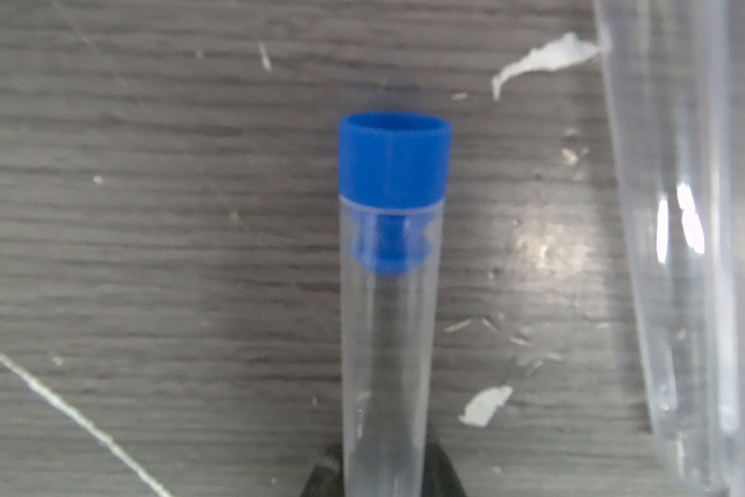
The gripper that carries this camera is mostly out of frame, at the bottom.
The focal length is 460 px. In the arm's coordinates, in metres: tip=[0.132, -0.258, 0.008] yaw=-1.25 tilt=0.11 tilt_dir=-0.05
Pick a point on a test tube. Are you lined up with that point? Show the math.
Test tube: at (377, 492)
Where the gripper would land: (368, 481)
Offset right in the picture: about 0.002 m
Offset up in the picture: about 0.006 m, ignoring height (the point only appears below the landing spot because of the viewpoint)
Picture right, in the arm's axes = (cos(yaw), sin(yaw)) = (cos(-1.25), sin(-1.25)) = (0.315, -0.949)
Picture up, in the arm's axes = (-sin(yaw), cos(yaw)) = (0.949, 0.315)
Move = offset right * picture right + offset up * picture up = 0.002 * (0.315, -0.949) + 0.006 * (0.949, 0.315) = (0.006, 0.000) m
Goal = tip + move = (0.132, -0.258) + (0.006, 0.000) = (0.138, -0.258) m
Length of the move = sqrt(0.006^2 + 0.000^2) = 0.006 m
Lined up (within 0.02 m)? 0.006 < 0.02, so yes
